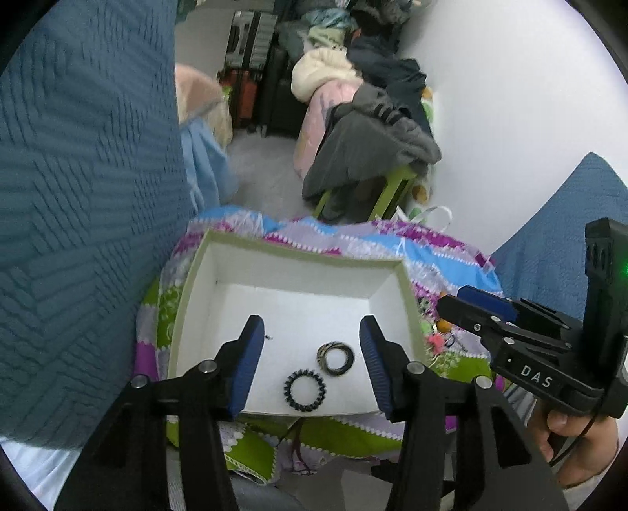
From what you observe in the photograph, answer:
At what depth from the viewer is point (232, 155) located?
1.22 meters

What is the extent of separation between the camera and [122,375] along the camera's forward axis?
0.15m

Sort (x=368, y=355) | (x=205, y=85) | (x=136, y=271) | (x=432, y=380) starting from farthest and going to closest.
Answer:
(x=205, y=85) → (x=136, y=271) → (x=368, y=355) → (x=432, y=380)

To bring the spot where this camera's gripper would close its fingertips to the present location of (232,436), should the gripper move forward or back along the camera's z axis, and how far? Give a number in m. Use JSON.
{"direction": "forward", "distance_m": 0.024}

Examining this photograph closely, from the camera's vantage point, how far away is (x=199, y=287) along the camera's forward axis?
9.64 inches

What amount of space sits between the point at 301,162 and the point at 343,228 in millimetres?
731

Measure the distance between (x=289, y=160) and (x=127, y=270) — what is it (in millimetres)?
1292

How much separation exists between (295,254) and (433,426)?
0.23 metres

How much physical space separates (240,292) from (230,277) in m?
0.03

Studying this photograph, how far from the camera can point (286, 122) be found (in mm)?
1346

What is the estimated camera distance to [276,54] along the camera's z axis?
97.1cm

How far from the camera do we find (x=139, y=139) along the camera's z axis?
158mm

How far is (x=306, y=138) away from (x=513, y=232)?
96.8cm

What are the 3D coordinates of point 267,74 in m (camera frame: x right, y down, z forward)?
(-0.250, -1.070, 1.086)

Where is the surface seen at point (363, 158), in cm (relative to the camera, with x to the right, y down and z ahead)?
(16.9, -32.3, 71.5)

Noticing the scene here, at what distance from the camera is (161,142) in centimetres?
20.1

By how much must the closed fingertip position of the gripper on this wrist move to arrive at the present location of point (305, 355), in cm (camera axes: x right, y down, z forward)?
(-0.7, 9.1, 16.7)

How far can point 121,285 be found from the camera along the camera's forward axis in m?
0.17

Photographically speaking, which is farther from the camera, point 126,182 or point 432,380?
point 126,182

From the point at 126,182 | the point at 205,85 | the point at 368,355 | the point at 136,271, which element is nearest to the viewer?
the point at 368,355

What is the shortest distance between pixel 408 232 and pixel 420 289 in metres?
0.18

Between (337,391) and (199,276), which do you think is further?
(337,391)

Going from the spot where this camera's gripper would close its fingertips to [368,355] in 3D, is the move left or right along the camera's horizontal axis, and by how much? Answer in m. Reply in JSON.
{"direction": "right", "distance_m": 0.027}

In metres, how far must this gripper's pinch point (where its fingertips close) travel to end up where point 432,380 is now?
0.08

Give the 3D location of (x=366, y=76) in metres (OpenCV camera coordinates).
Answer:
(0.244, -0.806, 0.821)

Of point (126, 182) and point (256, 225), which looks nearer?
point (126, 182)

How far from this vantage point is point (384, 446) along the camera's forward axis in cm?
23.8
